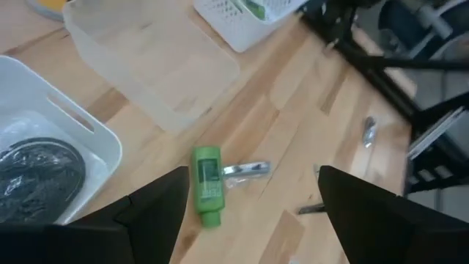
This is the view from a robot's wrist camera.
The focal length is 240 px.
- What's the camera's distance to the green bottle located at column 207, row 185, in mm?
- About 287 mm
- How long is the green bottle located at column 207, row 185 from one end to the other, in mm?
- About 97 mm
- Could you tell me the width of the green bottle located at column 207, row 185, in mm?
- About 36 mm
